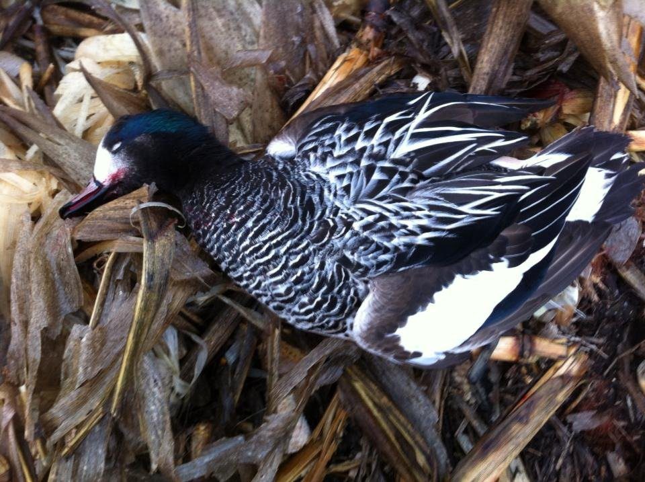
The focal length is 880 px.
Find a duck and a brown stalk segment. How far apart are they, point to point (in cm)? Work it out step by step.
Duck: at (386, 213), depth ≈ 64.4 cm
Brown stalk segment: at (146, 292), depth ≈ 63.4 cm
Offset across the image ≈ 18.2 cm
Depth offset = 64.4 − 63.4 = 1.0 cm
Distance = √(offset across the image² + depth offset²) = √(18.2² + 1.0²) = 18.2 cm
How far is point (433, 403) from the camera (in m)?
0.70
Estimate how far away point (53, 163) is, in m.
0.71
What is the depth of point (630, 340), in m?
0.73
